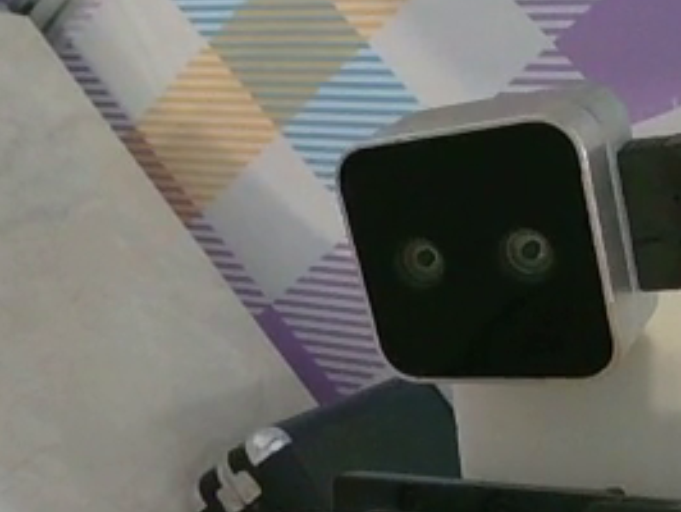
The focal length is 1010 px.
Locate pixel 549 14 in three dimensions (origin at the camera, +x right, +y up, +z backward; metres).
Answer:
(0.129, 0.151, -0.643)

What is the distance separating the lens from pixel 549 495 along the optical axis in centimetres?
15.6

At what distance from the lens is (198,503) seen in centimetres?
48.1

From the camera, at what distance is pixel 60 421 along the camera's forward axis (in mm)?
463

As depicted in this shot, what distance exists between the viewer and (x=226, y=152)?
741 mm

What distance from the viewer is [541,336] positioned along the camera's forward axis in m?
0.15

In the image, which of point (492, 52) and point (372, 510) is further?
point (492, 52)

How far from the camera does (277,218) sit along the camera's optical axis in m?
0.73

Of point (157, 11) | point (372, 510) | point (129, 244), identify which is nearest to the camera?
point (372, 510)

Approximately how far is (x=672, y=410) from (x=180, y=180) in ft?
2.07

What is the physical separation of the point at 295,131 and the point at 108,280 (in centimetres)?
20.3

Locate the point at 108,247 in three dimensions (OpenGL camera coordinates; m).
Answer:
(-0.140, 0.005, -0.598)

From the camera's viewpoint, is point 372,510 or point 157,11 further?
point 157,11

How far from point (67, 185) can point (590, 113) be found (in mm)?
505

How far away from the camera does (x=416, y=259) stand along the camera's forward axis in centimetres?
16.1

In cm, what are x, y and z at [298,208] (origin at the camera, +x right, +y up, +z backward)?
(-3.1, 3.3, -72.1)

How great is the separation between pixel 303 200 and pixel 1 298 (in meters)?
0.28

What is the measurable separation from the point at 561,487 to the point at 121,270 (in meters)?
0.45

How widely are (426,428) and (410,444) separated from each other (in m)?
0.03

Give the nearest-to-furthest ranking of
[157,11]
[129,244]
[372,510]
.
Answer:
[372,510] < [129,244] < [157,11]

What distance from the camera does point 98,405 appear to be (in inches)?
19.30

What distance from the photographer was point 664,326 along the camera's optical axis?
0.15 m
